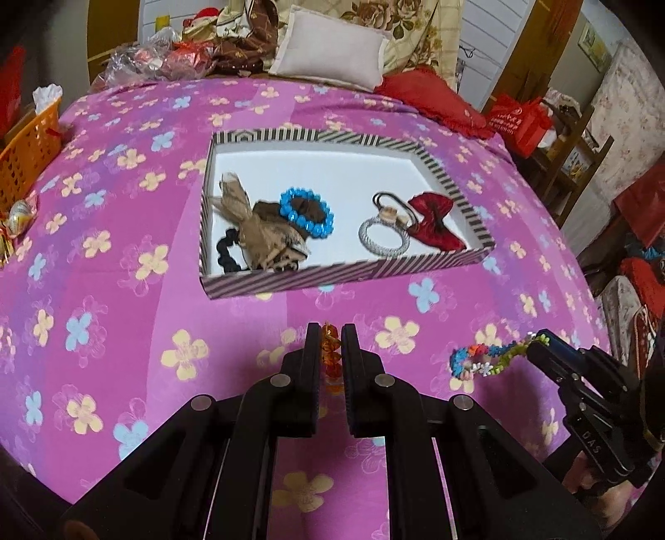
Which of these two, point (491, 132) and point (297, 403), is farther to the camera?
point (491, 132)

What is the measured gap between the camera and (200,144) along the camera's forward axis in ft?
1.042

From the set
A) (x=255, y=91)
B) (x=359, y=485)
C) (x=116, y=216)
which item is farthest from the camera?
(x=255, y=91)

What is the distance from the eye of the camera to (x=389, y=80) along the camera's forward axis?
28.46 inches

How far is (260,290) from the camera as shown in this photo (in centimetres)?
20.9

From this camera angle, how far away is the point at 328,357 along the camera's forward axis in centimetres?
12.3

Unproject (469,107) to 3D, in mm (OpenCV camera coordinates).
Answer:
(481, -560, 644)

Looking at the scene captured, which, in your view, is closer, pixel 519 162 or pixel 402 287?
pixel 402 287

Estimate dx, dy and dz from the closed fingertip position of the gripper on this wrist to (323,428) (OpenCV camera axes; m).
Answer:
(-0.004, 0.083, 0.035)

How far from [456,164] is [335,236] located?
395 mm

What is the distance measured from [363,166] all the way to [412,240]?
0.145 metres

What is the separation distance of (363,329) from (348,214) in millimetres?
138

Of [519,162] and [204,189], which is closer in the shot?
[204,189]

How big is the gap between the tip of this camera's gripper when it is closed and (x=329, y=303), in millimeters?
96

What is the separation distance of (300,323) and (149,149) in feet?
1.140

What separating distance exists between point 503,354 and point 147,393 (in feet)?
0.967

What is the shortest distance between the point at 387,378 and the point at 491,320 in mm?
251

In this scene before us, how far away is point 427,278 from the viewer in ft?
0.883

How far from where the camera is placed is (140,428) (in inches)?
5.01

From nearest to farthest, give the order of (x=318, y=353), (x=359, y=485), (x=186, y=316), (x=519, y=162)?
(x=318, y=353) < (x=359, y=485) < (x=186, y=316) < (x=519, y=162)

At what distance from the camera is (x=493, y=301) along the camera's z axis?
275 mm

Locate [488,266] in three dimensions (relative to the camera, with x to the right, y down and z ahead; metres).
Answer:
(0.225, -0.008, 0.311)

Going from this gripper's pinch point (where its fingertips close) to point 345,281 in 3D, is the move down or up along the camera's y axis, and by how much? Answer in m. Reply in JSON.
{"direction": "up", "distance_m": 0.025}

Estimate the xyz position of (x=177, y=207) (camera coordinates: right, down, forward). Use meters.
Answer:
(-0.171, -0.073, 0.247)

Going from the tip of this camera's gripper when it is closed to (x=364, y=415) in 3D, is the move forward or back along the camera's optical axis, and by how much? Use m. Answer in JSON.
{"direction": "back", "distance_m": 0.062}

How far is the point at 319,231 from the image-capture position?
9.84 inches

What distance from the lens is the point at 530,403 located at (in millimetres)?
204
